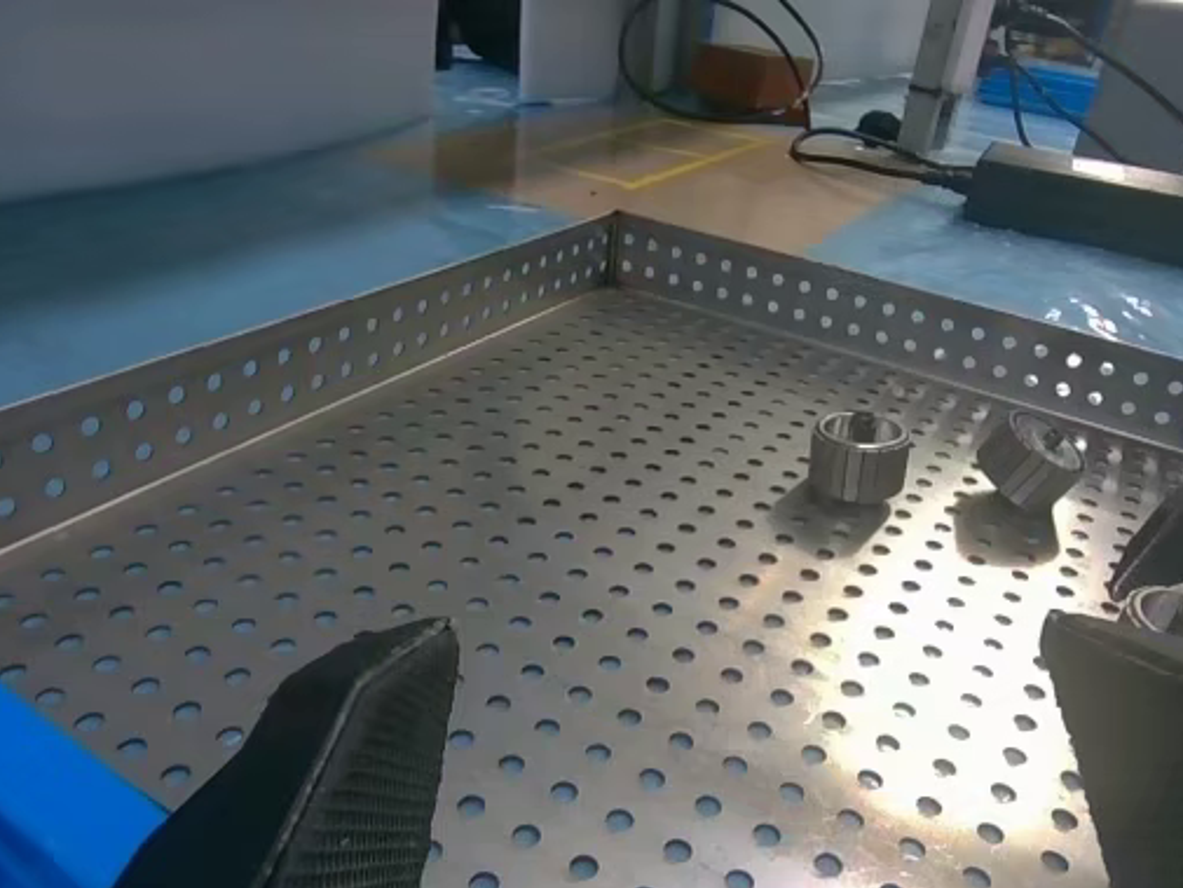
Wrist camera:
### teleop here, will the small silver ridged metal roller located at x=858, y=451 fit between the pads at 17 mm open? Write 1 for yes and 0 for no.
0

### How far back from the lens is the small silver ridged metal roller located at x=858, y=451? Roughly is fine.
319 mm

